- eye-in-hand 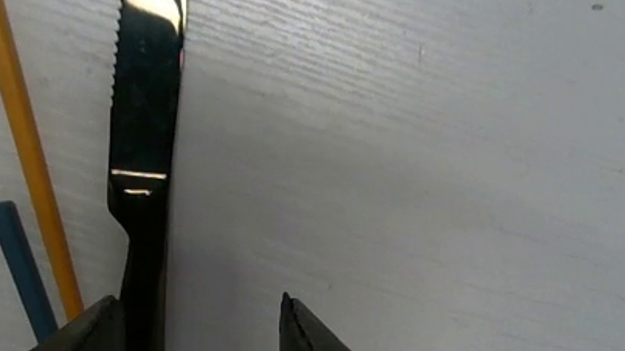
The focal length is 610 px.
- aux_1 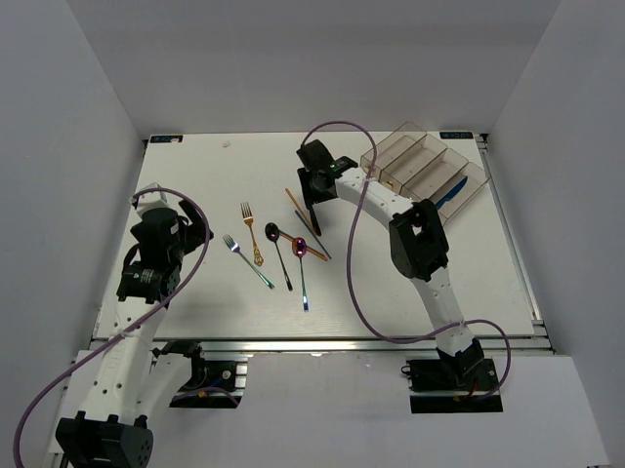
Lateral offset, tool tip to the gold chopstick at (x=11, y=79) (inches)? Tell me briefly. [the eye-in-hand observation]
2 inches to the left.
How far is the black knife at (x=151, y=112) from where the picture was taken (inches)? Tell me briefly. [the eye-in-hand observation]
Maybe 7 inches.
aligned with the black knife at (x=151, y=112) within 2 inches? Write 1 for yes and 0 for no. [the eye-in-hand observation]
1
